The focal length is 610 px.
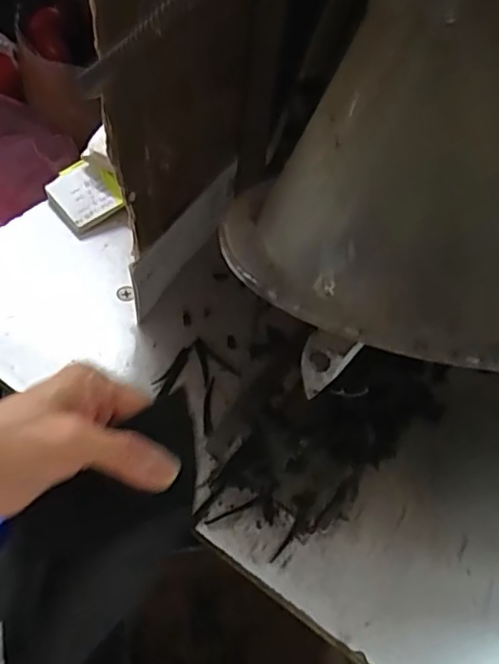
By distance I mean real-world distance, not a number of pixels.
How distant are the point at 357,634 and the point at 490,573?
0.093 meters

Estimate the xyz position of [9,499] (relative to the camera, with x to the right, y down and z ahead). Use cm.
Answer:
(-12.3, 8.6, 31.4)

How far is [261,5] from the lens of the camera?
0.387 m

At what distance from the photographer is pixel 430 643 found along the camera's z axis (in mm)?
349

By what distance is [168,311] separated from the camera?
1.545ft

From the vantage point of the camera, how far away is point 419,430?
43.3 centimetres

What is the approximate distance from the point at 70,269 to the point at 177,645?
558 mm

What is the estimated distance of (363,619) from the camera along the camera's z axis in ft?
1.163

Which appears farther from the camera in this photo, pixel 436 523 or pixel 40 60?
pixel 40 60

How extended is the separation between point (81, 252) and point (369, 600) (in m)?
0.332

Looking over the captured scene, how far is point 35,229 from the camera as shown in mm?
504

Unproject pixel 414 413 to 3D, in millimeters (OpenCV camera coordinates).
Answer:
(116, 57, 439)

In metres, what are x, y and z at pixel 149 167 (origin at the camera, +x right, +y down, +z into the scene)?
(-0.067, -0.110, 0.398)

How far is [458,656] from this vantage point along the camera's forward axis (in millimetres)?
348

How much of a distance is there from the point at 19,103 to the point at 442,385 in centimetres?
83.3

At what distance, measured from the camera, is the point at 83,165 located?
53.3 centimetres

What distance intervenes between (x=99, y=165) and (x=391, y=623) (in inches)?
16.22

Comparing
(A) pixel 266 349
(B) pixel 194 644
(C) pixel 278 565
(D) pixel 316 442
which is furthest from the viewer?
(B) pixel 194 644

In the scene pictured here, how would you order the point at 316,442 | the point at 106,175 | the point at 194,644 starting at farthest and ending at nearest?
the point at 194,644
the point at 106,175
the point at 316,442

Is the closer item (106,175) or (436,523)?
(436,523)

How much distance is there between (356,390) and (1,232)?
0.316 meters

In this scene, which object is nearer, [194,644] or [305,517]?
[305,517]

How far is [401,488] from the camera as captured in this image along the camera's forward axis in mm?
407
